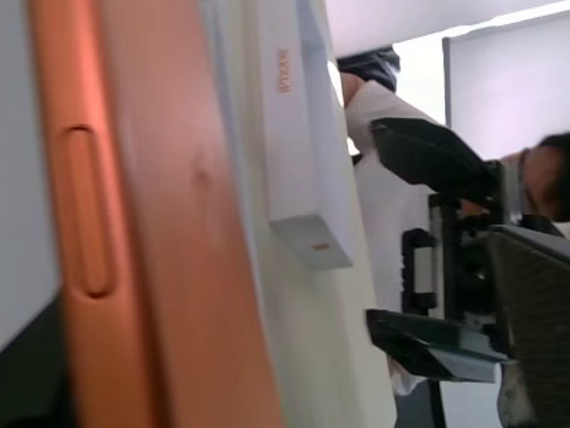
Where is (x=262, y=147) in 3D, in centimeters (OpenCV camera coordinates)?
(-1.2, -3.6, 30.0)

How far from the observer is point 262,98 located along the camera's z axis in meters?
0.32

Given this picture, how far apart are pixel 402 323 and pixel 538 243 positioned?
0.285ft

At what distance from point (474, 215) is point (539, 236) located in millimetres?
143

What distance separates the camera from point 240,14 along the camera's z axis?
0.30 m

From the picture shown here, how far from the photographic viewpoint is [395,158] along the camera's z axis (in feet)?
0.68

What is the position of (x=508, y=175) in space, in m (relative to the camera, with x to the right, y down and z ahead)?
(0.089, -0.015, 0.224)

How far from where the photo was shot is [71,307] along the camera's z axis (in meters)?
0.06

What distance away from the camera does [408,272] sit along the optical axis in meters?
0.24

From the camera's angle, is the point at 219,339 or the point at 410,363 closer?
the point at 219,339

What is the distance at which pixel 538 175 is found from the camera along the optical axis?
33.32 inches

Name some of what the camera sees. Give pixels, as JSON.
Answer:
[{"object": "phone", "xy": [154, 206]}]

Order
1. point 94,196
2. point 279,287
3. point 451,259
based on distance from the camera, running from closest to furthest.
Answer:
point 94,196
point 451,259
point 279,287

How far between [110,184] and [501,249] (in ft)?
0.23

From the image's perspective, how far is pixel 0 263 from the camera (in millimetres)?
99

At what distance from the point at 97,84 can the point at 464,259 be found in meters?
0.19

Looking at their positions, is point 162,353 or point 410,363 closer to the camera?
point 162,353

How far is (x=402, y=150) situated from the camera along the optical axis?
0.665 feet
